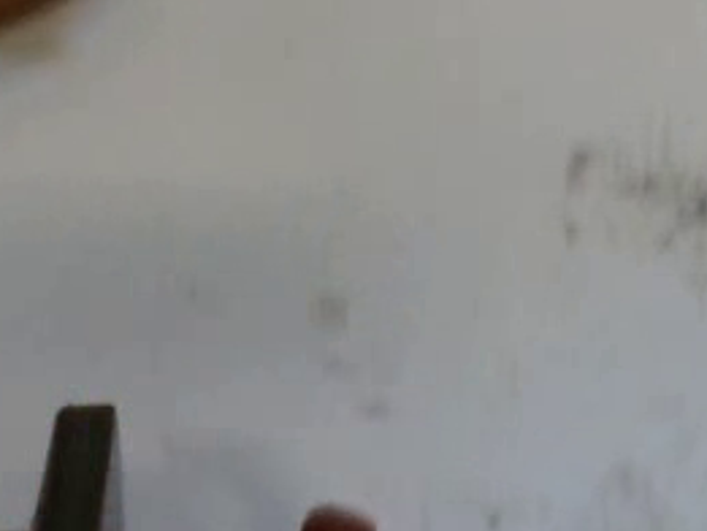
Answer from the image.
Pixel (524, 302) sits 394 millimetres from the camera.
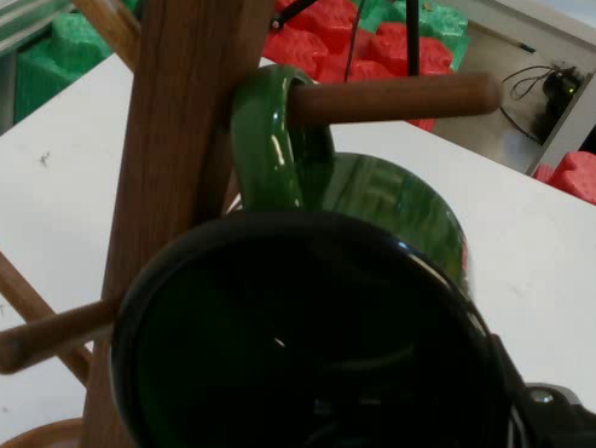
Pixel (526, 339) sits 579 millimetres from the camera.
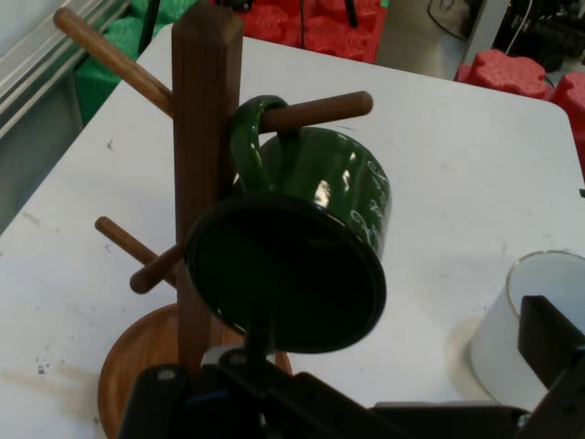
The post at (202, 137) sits 238 millimetres from the camera.
